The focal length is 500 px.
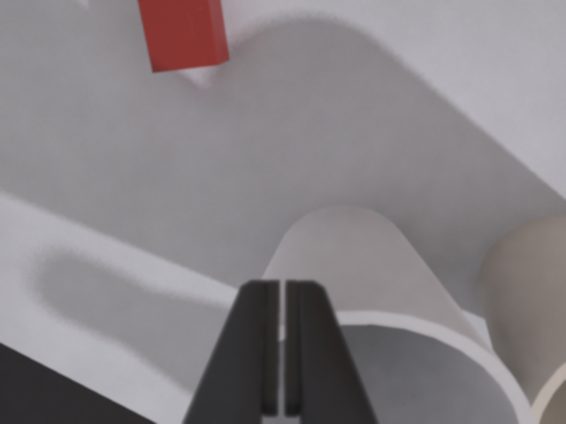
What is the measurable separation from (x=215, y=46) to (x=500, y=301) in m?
0.12

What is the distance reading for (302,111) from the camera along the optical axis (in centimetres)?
16.9

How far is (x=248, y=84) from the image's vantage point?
6.59 inches

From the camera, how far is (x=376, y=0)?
0.510ft

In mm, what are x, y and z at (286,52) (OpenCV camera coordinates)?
(1, -52, 163)

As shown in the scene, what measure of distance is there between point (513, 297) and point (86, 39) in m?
0.16

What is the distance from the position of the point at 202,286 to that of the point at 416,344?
0.273 feet

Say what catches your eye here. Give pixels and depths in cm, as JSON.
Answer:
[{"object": "cube", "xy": [184, 34], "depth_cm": 14.4}, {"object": "cup", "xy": [397, 297], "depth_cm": 10.3}]

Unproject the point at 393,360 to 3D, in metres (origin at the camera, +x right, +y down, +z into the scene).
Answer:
(0.038, 0.051, 0.170)

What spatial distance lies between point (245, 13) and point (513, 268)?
0.12 m

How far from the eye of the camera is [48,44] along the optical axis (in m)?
0.17

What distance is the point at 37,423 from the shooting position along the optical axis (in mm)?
582

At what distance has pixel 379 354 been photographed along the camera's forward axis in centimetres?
17.6

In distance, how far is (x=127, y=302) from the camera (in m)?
0.20

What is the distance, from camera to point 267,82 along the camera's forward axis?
0.547 ft

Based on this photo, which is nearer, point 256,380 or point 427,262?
point 256,380

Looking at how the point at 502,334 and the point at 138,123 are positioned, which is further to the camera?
the point at 138,123

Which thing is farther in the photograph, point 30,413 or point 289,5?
point 30,413
